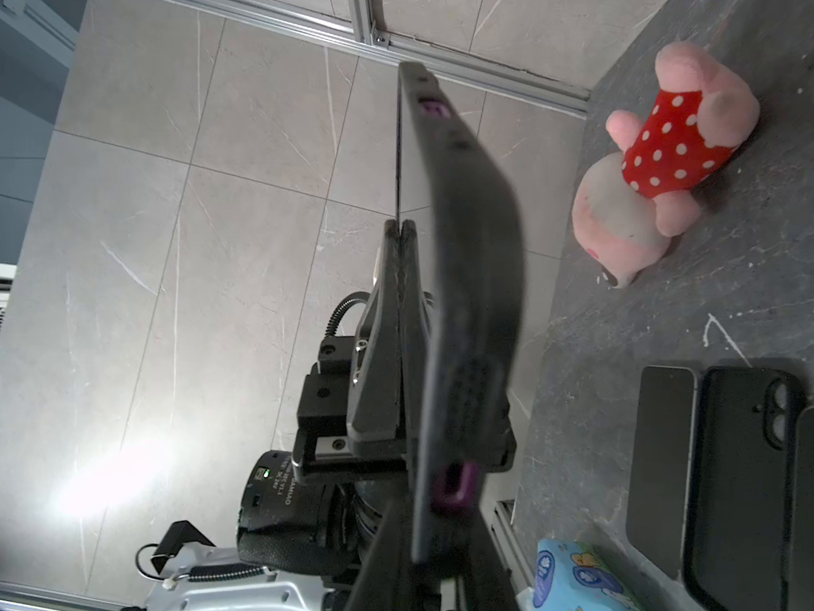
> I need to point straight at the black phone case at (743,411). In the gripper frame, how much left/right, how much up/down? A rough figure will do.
You'd move 21cm right and 10cm down.
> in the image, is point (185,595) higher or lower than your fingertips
Point (185,595) is lower in the image.
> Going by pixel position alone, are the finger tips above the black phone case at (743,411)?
No.
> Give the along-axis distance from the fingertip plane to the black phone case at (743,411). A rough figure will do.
Still 14cm.
